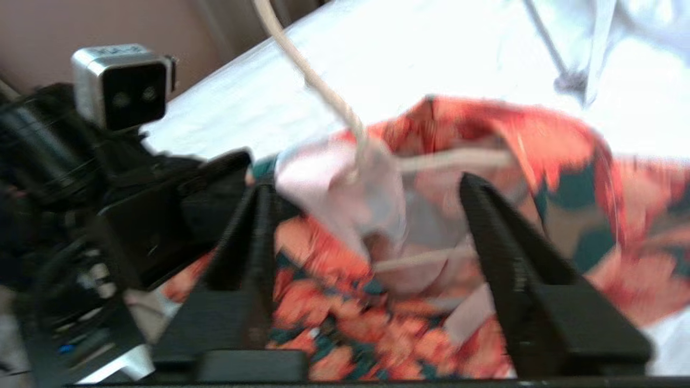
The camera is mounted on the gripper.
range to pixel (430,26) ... 0.83 metres
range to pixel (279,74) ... 0.79 metres
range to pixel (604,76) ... 0.69 metres
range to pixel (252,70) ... 0.80 metres
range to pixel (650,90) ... 0.66 metres
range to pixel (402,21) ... 0.85 metres
